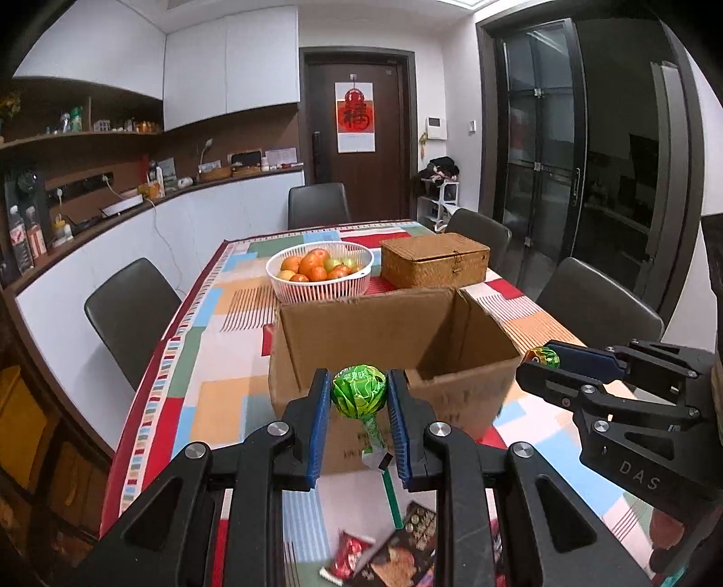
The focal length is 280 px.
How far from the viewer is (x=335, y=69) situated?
5.672 ft

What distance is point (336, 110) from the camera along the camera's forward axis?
1946mm

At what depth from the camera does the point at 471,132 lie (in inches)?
66.26

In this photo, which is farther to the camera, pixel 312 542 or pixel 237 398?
pixel 237 398

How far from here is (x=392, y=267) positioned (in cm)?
66.0

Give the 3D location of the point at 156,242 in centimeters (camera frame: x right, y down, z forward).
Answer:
(-112.2, -36.1, 121.0)

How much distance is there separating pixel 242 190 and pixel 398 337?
5.973 ft

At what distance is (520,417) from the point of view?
326mm

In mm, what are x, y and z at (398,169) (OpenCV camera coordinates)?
(372, -1279, 2338)

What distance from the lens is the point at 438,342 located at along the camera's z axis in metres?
0.386

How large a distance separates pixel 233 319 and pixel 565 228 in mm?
1639

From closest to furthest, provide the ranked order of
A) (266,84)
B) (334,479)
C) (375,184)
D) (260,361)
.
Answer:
1. (334,479)
2. (260,361)
3. (266,84)
4. (375,184)

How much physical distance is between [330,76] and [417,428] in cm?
263.7

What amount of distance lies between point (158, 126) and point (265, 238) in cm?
159.5

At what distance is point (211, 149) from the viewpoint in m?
1.711

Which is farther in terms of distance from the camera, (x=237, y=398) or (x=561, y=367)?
(x=237, y=398)

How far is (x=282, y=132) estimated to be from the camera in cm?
180.0
